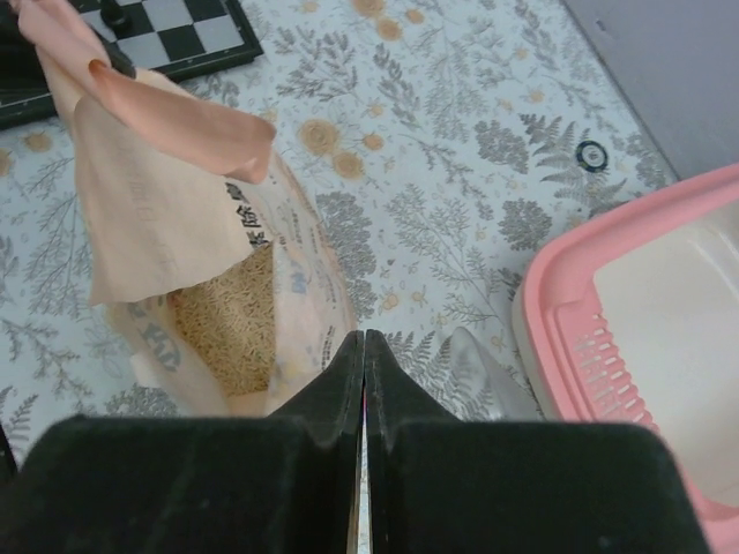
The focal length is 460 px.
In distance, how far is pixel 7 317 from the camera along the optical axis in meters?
0.360

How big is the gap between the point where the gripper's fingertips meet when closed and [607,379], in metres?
0.283

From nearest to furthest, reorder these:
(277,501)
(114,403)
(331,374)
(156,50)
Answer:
1. (277,501)
2. (331,374)
3. (114,403)
4. (156,50)

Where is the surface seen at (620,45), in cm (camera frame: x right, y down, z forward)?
(30.7, -29.0, 54.9)

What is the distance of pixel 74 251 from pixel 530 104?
1.600ft

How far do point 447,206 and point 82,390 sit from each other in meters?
0.364

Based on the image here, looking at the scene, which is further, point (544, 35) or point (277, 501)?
point (544, 35)

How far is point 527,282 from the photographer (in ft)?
1.207

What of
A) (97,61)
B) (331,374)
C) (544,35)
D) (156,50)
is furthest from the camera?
(544,35)

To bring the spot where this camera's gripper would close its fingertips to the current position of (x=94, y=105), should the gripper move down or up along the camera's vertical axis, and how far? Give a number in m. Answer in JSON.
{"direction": "up", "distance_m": 0.073}

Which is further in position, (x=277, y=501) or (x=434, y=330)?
(x=434, y=330)

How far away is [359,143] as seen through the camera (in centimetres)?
45.9

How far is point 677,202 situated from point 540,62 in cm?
25.7

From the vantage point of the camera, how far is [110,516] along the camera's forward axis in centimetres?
3.1

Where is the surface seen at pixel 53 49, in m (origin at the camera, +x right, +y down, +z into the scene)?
(-0.094, -0.069, 0.134)

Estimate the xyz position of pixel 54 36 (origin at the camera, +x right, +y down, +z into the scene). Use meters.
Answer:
(-0.095, -0.074, 0.136)

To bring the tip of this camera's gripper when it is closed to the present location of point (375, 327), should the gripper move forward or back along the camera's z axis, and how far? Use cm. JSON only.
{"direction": "forward", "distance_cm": 26.9}

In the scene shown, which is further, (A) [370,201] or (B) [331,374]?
(A) [370,201]

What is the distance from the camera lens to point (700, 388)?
46.5 centimetres

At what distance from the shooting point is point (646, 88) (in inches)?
21.31

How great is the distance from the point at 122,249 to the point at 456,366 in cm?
33.5

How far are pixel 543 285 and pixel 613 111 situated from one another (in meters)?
0.310

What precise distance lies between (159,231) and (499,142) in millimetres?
420

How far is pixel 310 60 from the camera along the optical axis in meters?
0.471

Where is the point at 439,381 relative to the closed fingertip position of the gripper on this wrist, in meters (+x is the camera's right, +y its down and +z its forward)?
(0.065, 0.072, 0.269)

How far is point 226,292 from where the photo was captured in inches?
11.89

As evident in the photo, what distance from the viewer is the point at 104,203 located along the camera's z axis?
14.1 cm
